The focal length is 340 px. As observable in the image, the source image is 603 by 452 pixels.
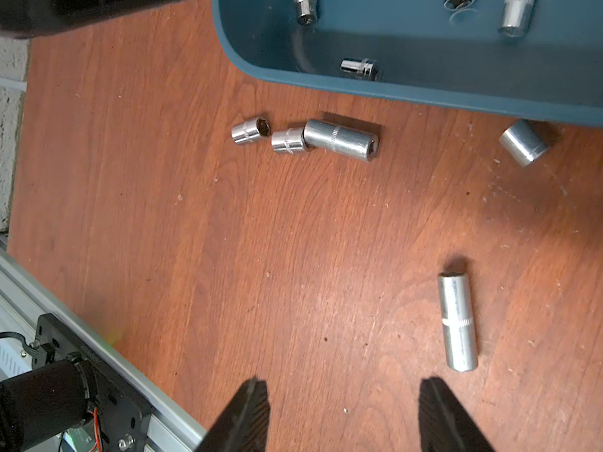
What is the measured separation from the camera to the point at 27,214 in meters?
0.482

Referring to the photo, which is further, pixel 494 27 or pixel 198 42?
pixel 198 42

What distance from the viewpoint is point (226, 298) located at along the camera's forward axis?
11.63 inches

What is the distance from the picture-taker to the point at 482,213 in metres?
0.179

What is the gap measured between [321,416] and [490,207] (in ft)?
0.574

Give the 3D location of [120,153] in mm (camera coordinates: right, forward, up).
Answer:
(-176, 367, 68)

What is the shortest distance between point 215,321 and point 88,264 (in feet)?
0.630

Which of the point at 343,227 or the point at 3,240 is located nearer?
the point at 343,227

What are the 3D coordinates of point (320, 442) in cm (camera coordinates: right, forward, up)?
(1.6, 25.0, -14.1)

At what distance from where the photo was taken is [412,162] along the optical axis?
0.200 m

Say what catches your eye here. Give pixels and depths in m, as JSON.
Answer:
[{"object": "short socket", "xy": [523, 141], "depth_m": 0.154}, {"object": "long socket", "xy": [458, 323], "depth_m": 0.178}]

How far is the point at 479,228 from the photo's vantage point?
0.594 ft

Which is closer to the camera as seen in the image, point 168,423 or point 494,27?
point 494,27

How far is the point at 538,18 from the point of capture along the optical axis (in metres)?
0.155

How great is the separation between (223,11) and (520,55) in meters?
0.165

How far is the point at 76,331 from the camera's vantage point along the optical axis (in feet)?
1.419

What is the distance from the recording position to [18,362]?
19.97 inches

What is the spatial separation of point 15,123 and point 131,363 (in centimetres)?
39.8
